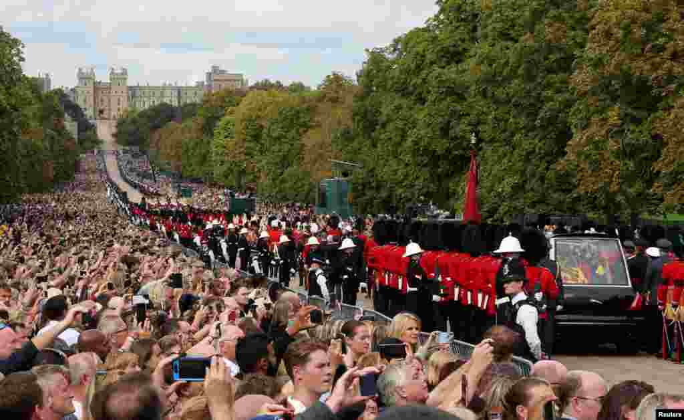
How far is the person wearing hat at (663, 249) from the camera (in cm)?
2123.4
